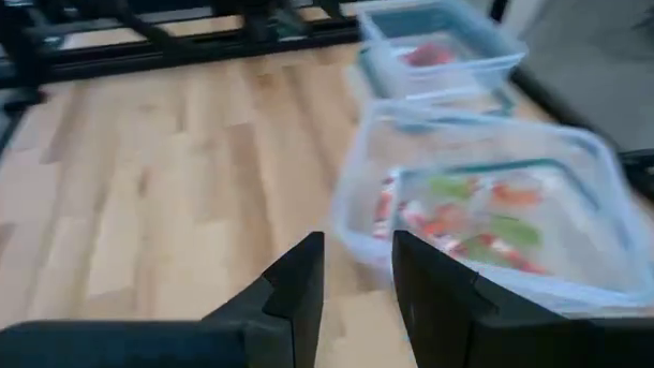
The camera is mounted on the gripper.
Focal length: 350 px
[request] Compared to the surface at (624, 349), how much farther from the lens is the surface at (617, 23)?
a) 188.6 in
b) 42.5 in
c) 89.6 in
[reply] c
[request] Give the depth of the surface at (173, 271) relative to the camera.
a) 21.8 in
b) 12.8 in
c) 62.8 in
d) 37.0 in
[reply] b
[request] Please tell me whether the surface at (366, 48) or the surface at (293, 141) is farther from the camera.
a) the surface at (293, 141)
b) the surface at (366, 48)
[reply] b
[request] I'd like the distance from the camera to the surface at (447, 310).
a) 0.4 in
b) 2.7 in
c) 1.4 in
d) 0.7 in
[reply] b
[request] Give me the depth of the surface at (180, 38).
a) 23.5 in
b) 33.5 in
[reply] a
